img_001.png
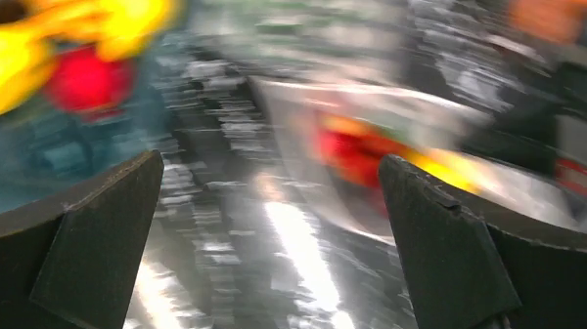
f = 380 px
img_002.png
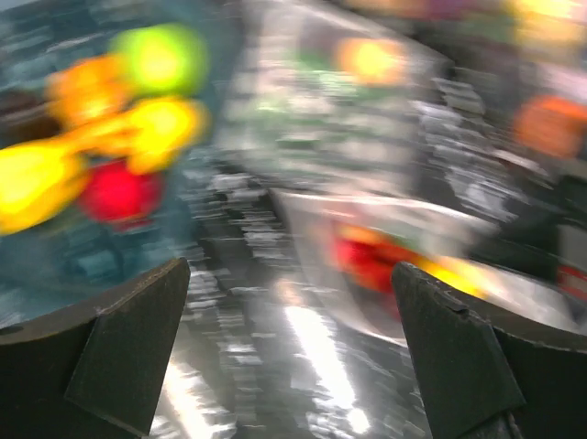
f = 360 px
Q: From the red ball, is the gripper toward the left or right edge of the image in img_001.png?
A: Right
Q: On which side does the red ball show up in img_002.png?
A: Left
